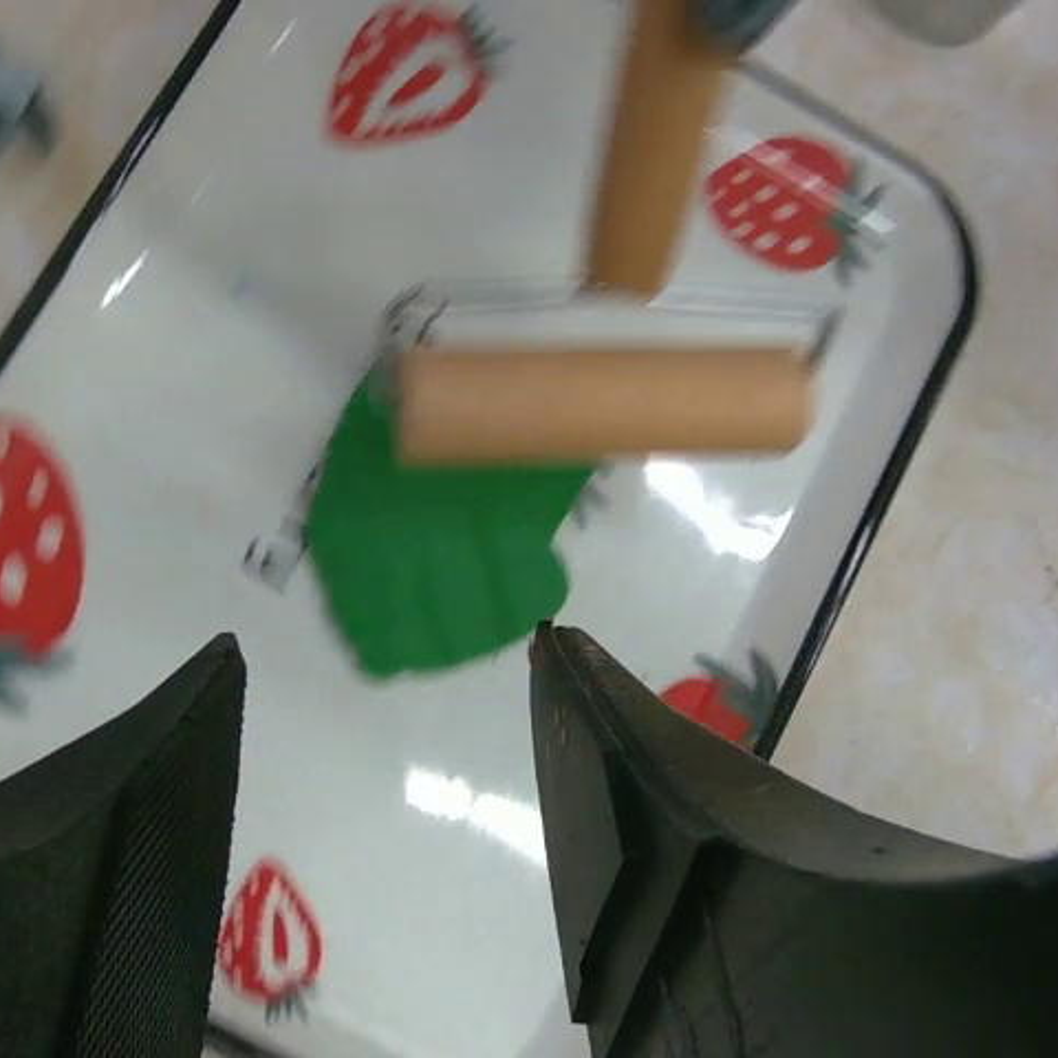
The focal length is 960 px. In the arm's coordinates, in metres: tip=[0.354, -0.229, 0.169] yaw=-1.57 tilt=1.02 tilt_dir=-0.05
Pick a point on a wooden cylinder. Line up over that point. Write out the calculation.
Wooden cylinder: pixel (532, 406)
Where the gripper would land: (364, 662)
Error right in the image ~ 0.037 m
Error up in the image ~ 0.061 m
Image right, in the arm's axes = (cos(yaw), sin(yaw)) = (cos(-1.57), sin(-1.57)) = (0.001, -1.000)
Image up, in the arm's axes = (-sin(yaw), cos(yaw)) = (1.000, 0.001)
Move = error right * image right + error up * image up = 0.037 * (0.001, -1.000) + 0.061 * (1.000, 0.001) = (0.061, -0.037) m
New position = tip + move = (0.354, -0.229) + (0.061, -0.037) = (0.415, -0.266) m
Distance to move = sqrt(0.061**2 + (-0.037)**2) = 0.071 m
Lined up before moving (within 0.02 m)? 0.071 >= 0.02, so no
